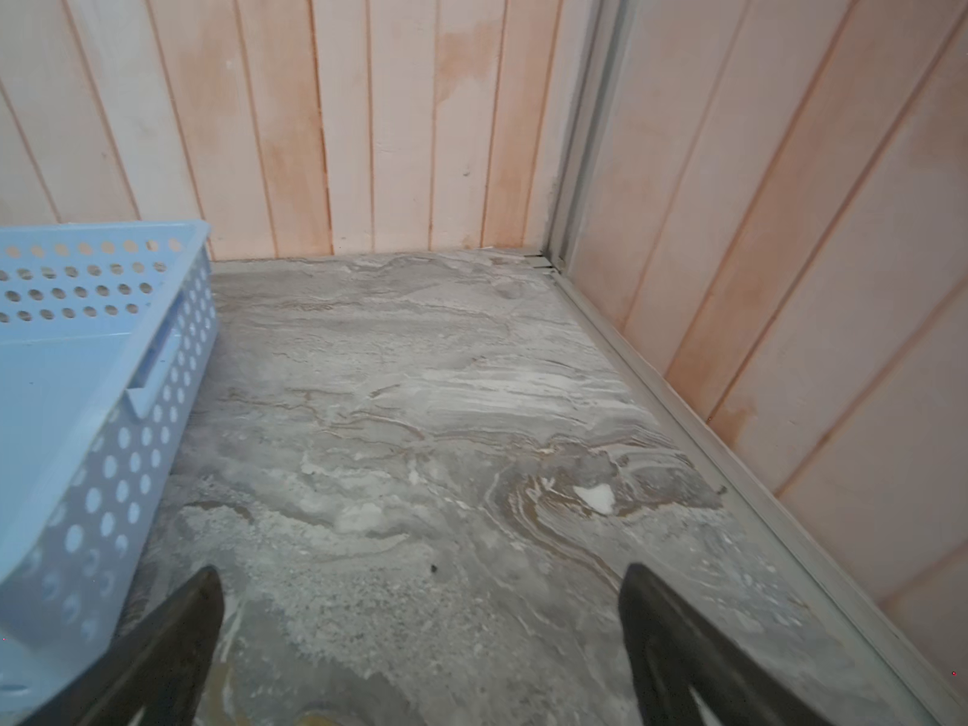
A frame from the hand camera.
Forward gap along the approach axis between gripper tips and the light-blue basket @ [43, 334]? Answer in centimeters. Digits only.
22.9
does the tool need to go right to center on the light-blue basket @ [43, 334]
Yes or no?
No
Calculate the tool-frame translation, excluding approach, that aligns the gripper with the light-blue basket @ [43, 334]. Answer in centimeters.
30.3 left, 3.9 down
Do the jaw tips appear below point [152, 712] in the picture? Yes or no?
No
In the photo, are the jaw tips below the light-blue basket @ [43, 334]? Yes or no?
Yes
